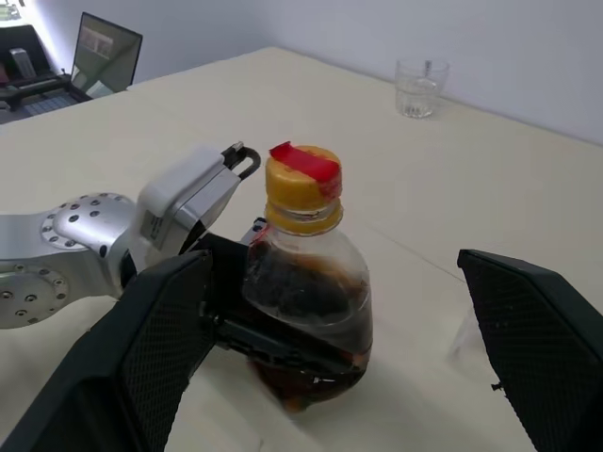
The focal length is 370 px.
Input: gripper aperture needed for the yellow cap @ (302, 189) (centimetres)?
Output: Best guess: 2.8 centimetres.
